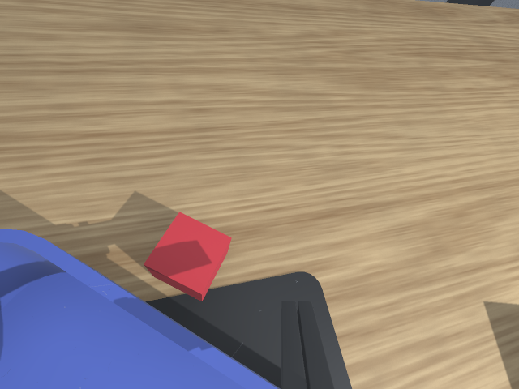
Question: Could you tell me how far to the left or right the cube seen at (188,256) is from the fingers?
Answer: 6.0 cm to the left

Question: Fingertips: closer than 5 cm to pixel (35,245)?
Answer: no

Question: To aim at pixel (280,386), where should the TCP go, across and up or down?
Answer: 0.3 cm to the left and 8.9 cm down

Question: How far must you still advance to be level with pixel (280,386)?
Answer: 2.4 cm

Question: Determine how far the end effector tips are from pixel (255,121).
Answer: 20.3 cm

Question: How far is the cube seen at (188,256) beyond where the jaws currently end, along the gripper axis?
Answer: 4.6 cm

